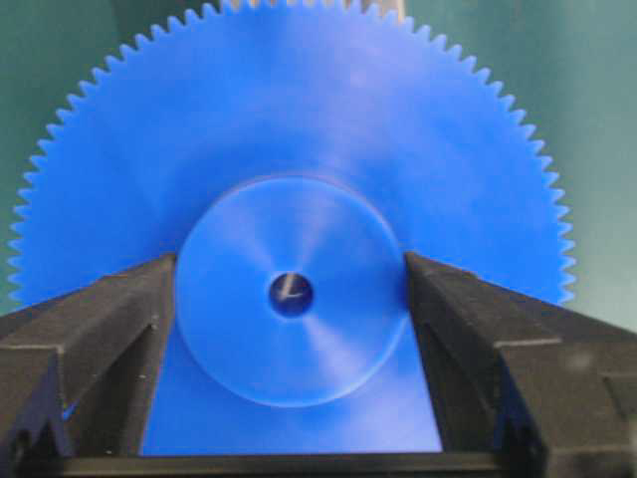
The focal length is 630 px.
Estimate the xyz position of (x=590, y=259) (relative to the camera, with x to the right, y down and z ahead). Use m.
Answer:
(0.118, 0.010, 0.263)

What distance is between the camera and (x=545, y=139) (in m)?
0.25

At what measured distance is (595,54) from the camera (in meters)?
0.24

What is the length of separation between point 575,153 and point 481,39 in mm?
59

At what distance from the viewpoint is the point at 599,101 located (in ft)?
0.80

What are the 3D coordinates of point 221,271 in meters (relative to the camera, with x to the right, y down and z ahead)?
(-0.021, 0.009, 0.155)

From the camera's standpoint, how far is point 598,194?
0.836 feet

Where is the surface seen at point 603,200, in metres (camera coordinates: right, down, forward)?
(0.120, -0.014, 0.255)

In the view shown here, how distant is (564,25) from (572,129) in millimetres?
40

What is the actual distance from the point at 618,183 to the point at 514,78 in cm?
6.1

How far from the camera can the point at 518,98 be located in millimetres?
246

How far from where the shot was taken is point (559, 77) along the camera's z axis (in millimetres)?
242

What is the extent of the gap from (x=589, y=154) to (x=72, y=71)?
0.21m

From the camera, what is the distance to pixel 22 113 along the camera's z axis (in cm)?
26.3

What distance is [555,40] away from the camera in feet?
0.78

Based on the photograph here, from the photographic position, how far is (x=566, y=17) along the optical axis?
0.23m

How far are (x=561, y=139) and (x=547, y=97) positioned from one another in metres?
0.02
